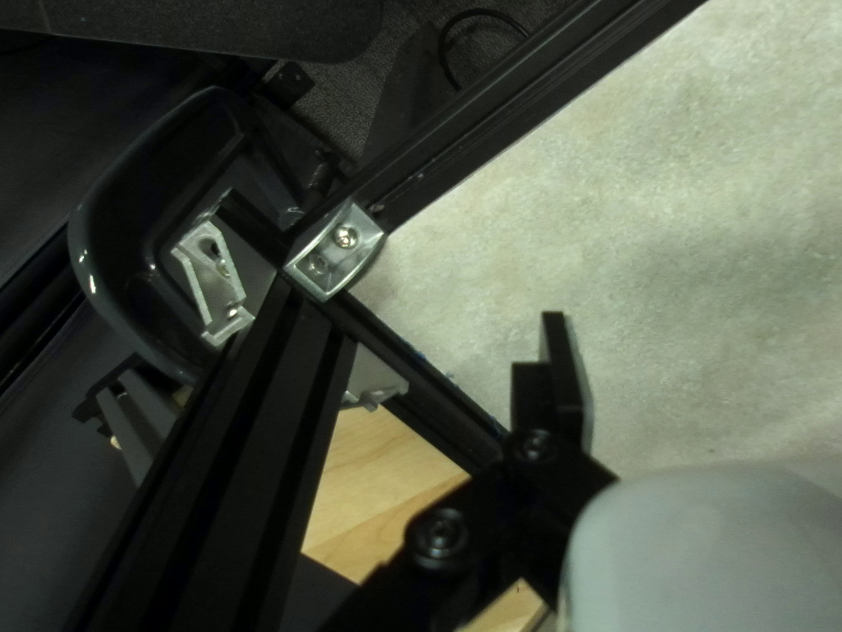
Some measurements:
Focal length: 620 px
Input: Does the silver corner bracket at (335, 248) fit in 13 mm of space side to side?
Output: No.
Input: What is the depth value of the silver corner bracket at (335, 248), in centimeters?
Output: Depth: 22.6 cm.
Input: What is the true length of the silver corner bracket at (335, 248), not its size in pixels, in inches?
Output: It measures roughly 1.4 in.
